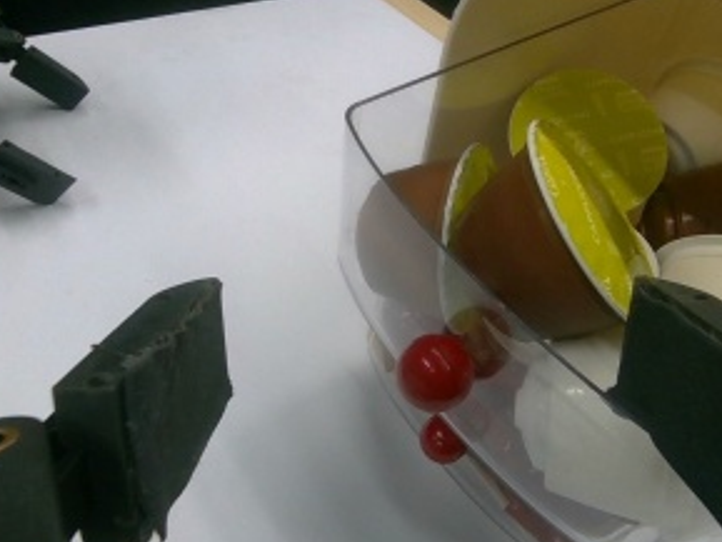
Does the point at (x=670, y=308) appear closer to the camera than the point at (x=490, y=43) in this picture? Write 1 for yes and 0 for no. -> 1
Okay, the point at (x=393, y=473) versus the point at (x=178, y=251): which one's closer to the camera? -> The point at (x=393, y=473).
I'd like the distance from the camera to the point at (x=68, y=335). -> About 258 millimeters.
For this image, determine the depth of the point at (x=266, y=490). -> About 226 millimeters.
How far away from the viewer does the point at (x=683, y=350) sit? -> About 78 millimeters.
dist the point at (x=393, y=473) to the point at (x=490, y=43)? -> About 177 millimeters.
